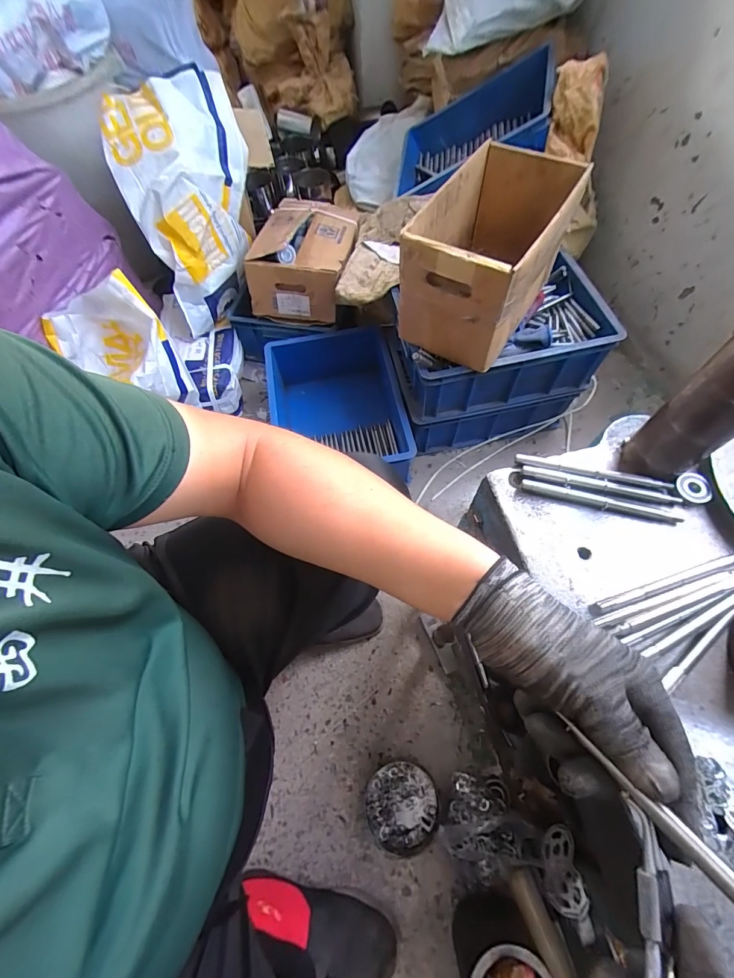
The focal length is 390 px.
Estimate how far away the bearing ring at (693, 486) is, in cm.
42.3
